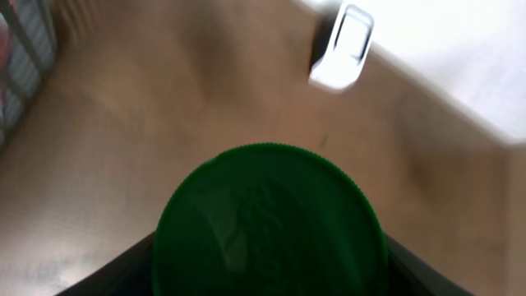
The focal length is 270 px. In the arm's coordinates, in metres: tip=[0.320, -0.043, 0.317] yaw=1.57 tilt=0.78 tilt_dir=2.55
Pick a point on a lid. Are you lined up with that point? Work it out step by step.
Lid: pixel (269, 231)
Going straight down, the gripper lands at: (262, 242)
Gap right in the picture ≈ -0.008 m, ignoring height (the point only appears right of the landing spot because of the viewpoint)
Gap up in the picture ≈ 0.006 m
Picture right, in the arm's axes = (cos(yaw), sin(yaw)) = (cos(1.57), sin(1.57)) = (0.001, 1.000)
Picture up, in the arm's axes = (-sin(yaw), cos(yaw)) = (-1.000, 0.001)
Move = gap right * picture right + gap up * picture up = -0.008 * (0.001, 1.000) + 0.006 * (-1.000, 0.001) = (-0.006, -0.008) m
New position = tip + move = (0.320, -0.043) + (-0.006, -0.008) = (0.314, -0.051) m
Length of the move = sqrt((-0.006)^2 + (-0.008)^2) = 0.010 m
Lined up (within 0.02 m)? 0.010 < 0.02, so yes
